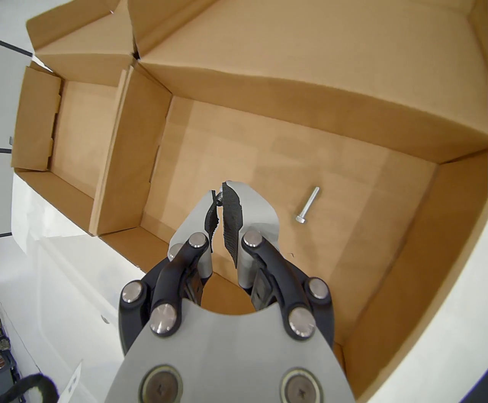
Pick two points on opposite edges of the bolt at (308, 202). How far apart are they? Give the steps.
Real span ≈ 4.0 cm
Opposite edges: (299, 222), (316, 186)
Apparent span = √((316 - 299)² + (222 - 186)²) = 40 px
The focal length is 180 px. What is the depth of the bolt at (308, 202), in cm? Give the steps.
Distance = focal length × real span / apparent span = 180 × 4.0 / 40 = 18.0 cm
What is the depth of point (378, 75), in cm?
11.8
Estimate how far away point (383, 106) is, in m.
0.115
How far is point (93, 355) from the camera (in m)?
0.291
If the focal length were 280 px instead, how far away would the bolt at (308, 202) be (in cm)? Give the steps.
Distance = focal length × real span / apparent span = 280 × 4.0 / 40 = 28.0 cm
